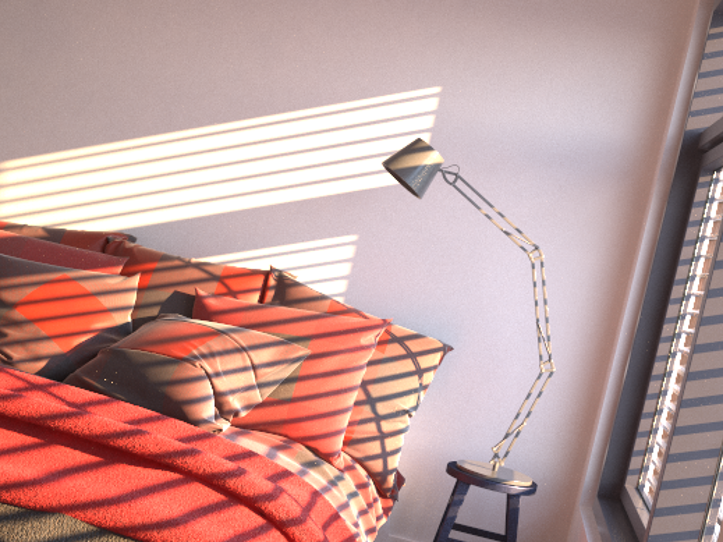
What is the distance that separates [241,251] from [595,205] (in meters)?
1.42

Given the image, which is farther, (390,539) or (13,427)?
(390,539)

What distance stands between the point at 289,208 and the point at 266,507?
220 cm

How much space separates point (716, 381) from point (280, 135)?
239cm

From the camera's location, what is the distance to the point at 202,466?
3.00 meters

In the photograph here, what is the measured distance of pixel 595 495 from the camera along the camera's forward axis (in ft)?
15.3

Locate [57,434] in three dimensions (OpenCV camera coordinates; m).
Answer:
(-0.78, 0.42, 3.14)

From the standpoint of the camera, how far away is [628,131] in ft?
15.9

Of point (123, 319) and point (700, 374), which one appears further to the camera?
point (123, 319)

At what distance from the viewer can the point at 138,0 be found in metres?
5.08

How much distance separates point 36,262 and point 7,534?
1869 millimetres

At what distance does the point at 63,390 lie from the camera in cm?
341

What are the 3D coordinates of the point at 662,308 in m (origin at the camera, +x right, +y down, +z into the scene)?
(1.10, 0.14, 4.57)

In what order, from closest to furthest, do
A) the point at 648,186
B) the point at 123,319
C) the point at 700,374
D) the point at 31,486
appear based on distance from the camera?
the point at 31,486, the point at 700,374, the point at 123,319, the point at 648,186

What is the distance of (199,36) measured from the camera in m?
5.05

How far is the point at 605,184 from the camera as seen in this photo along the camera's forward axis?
4.84 meters

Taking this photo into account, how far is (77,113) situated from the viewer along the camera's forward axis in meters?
5.12

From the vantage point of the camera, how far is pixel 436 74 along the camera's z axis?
4.93m

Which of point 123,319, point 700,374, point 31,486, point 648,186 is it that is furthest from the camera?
point 648,186

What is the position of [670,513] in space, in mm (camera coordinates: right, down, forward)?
(778, 611, 3126)

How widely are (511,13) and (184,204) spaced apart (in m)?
1.51

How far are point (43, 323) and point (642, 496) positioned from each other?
2.17 meters

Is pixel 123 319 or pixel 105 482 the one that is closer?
pixel 105 482
